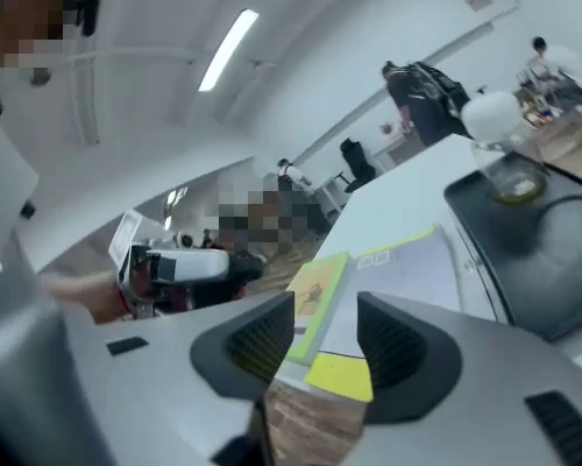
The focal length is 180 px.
pixel x=208, y=61 vs pixel x=186, y=83 farther - Pixel x=186, y=83.
lens-to-pixel x=292, y=366 distance - 0.26 meters.
camera range to pixel x=333, y=44 - 1.79 meters.
farther target (pixel x=221, y=143, pixel x=279, y=281) - Pixel x=221, y=143.
